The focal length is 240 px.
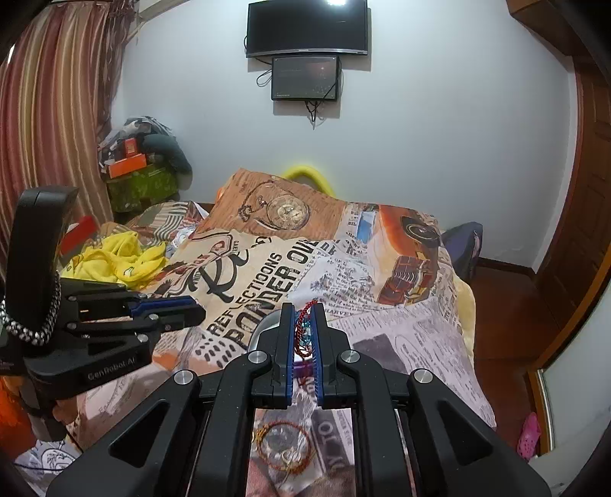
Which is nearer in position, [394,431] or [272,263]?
[394,431]

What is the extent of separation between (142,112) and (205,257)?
1.875 m

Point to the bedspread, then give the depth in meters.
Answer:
(382, 325), 0.334 meters

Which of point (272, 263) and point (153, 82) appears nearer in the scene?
point (272, 263)

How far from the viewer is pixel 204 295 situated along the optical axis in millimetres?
369

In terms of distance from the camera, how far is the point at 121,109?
4.598 feet

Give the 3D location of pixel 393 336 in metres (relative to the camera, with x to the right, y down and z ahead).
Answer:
(0.140, 0.122, 0.311)

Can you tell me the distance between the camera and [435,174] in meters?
1.235

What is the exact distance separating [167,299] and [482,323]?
1500 millimetres

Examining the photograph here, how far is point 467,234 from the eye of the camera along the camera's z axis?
1.144 meters

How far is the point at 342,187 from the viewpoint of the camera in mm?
1451

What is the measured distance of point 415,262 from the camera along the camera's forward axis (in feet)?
1.817

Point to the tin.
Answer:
[267,321]

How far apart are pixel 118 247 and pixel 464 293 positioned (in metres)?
0.965

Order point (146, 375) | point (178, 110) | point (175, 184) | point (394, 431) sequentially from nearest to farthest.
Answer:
point (394, 431) < point (146, 375) < point (178, 110) < point (175, 184)

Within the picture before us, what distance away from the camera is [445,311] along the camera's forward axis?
1.306ft

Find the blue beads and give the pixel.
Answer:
(305, 337)

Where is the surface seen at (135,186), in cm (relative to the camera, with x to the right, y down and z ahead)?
(-109.4, -44.7, 127.9)

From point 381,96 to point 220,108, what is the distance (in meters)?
1.043

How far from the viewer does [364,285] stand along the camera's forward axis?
16.36 inches
